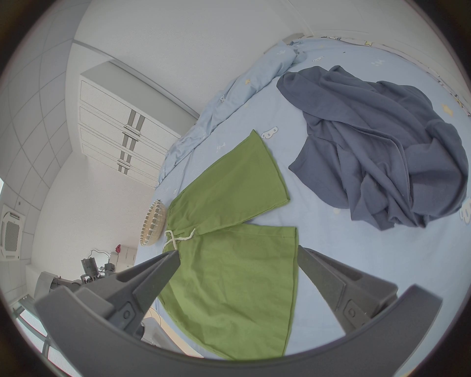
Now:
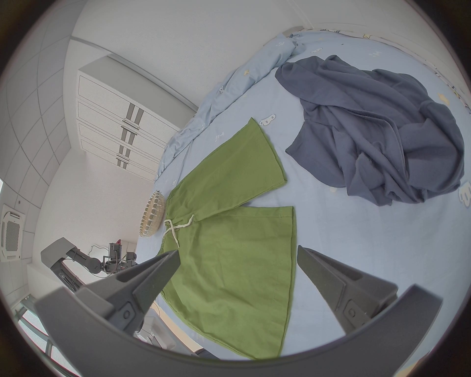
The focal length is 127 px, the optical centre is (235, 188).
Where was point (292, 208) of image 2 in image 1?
[295, 228]
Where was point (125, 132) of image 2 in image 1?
[126, 138]
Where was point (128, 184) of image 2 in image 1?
[128, 190]
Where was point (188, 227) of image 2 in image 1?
[190, 240]
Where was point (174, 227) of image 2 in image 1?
[175, 239]
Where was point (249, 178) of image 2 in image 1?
[251, 194]
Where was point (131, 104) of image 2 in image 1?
[132, 110]
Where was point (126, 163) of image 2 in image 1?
[127, 168]
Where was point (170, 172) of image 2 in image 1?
[171, 180]
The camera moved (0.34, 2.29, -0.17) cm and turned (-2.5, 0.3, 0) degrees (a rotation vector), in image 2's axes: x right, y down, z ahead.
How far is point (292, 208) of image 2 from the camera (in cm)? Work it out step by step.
Match in image 1: (295, 228)
Lens distortion: too large to triangulate
Depth ≈ 18.3 cm
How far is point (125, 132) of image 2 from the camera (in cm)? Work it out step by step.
Match in image 1: (126, 138)
Lens distortion: too large to triangulate
Depth ≈ 124.0 cm
